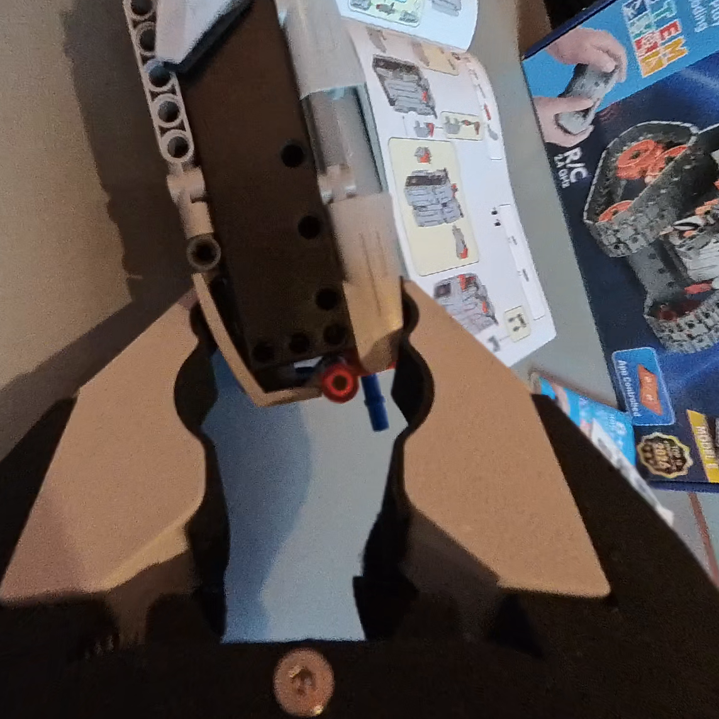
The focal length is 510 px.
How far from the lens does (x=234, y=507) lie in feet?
0.509

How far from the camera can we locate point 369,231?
0.109 meters

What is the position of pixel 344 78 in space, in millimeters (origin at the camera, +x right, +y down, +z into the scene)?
(-4, -62, 107)

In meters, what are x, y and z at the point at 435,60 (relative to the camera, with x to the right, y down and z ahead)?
(0.039, -0.161, 0.266)

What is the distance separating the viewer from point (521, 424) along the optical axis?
0.296 feet

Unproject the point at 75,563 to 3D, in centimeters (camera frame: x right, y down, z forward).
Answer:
(-3.7, 2.6, 6.3)

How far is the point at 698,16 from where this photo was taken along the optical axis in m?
0.296

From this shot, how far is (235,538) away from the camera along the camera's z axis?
0.153 meters

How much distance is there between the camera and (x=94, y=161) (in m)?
0.138

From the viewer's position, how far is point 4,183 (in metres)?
0.120

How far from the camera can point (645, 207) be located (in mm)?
337

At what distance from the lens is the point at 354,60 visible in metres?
0.109
